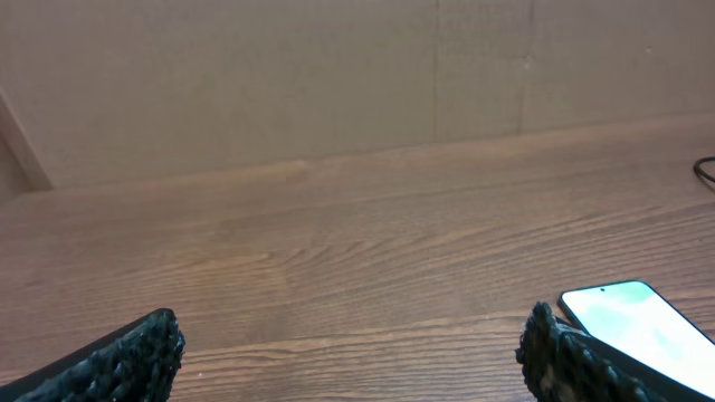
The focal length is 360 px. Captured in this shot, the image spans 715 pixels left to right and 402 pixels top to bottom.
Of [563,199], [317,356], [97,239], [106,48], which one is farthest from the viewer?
[106,48]

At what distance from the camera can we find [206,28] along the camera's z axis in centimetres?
50.5

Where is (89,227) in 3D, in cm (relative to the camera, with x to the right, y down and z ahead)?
(-37.3, 3.5, 49.9)

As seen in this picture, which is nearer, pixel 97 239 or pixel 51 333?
pixel 51 333

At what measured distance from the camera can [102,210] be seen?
538 mm

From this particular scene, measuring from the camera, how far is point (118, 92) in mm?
538

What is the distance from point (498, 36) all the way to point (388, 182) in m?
0.28

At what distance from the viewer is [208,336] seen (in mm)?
312

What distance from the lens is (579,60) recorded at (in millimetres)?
562

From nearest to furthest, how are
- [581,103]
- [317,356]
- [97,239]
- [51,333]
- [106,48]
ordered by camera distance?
[317,356] < [51,333] < [97,239] < [106,48] < [581,103]

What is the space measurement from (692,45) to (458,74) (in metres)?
0.37

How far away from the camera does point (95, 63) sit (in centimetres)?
51.7

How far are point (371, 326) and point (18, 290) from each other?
394 mm

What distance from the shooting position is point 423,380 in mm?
258

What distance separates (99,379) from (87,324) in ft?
1.16

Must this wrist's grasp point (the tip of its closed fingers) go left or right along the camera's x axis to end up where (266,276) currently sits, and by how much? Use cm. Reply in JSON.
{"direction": "left", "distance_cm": 9.3}

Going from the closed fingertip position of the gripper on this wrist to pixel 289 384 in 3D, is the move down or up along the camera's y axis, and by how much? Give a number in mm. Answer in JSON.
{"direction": "down", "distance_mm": 101}

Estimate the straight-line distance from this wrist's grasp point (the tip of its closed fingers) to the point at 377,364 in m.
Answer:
0.20

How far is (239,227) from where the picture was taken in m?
0.46

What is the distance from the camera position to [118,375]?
0.238ft

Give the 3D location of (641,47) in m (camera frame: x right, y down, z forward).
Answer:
(0.440, -0.240, 0.558)

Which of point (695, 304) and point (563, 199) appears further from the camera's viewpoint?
point (563, 199)

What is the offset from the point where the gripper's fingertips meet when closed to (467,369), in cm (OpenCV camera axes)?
(8.0, 8.8, 16.6)

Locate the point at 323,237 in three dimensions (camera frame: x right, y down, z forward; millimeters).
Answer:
(-40, 41, 419)

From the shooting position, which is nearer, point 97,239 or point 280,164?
point 97,239

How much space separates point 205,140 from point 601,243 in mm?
556

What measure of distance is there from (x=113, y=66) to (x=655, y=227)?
715 millimetres
